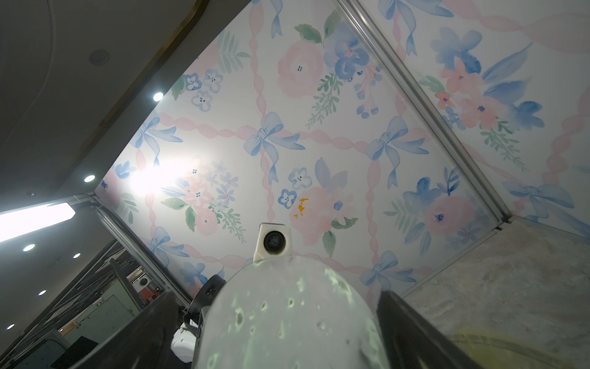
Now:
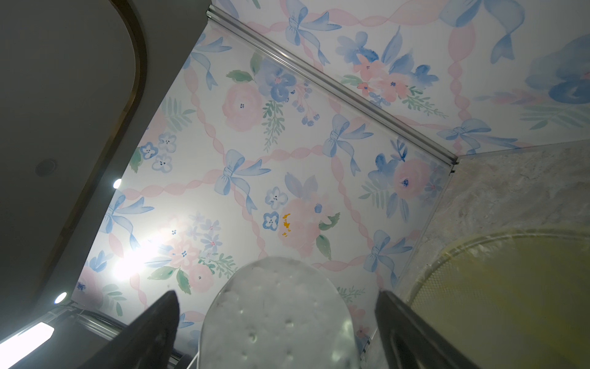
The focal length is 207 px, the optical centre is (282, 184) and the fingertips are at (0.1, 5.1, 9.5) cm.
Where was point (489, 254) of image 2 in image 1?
[513, 363]
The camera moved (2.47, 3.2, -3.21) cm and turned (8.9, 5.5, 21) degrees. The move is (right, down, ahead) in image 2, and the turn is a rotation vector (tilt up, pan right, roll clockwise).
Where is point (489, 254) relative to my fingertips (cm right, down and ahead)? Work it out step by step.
Match in image 1: (513, 363)
Lens distortion: small, but non-square pixels can throw off triangulation
Depth by eye ≈ 23.0 cm
Right of the camera ≈ 23.2 cm
Down from the camera ≈ 7.3 cm
From the fingertips = (right, down, depth) - fingertips = (23.2, 7.3, 23.0) - (0.1, 5.1, 9.5) = (23.1, 2.2, 13.5) cm
Between the fingers? no
